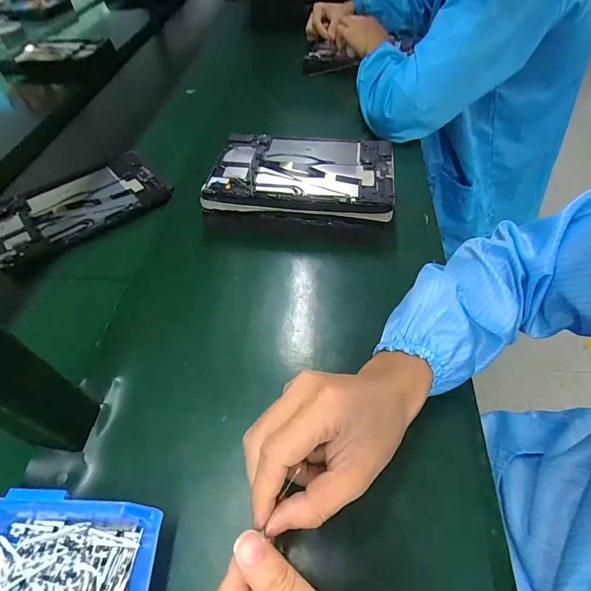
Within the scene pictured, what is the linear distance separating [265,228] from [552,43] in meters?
0.549

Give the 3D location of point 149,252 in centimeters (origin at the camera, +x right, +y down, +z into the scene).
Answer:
(-19.7, -5.9, 49.0)

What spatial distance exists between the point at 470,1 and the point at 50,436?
0.708 meters

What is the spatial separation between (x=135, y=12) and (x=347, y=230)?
1445 millimetres

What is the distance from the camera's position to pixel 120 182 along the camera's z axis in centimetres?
57.1

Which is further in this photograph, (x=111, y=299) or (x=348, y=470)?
(x=111, y=299)

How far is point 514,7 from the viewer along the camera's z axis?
47.9cm

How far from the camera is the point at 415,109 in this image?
0.568 metres

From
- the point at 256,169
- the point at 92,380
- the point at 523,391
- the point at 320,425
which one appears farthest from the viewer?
the point at 523,391

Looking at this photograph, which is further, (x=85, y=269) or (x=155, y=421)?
(x=85, y=269)

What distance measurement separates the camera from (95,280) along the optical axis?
464mm

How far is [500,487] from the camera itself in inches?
15.19

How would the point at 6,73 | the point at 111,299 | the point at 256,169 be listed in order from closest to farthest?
the point at 111,299
the point at 256,169
the point at 6,73

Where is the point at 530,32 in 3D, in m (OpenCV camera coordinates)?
(0.341, -0.382, 0.526)

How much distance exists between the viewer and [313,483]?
22.1 cm

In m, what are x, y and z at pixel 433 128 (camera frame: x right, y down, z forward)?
(0.232, -0.281, 0.609)

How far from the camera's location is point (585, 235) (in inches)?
11.47

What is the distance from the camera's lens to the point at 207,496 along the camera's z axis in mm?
299

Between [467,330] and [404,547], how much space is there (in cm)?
17.5

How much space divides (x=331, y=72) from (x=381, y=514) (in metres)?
0.790

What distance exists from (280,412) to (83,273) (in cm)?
37.5

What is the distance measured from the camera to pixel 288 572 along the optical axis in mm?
192

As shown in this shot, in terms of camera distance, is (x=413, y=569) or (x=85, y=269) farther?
(x=85, y=269)
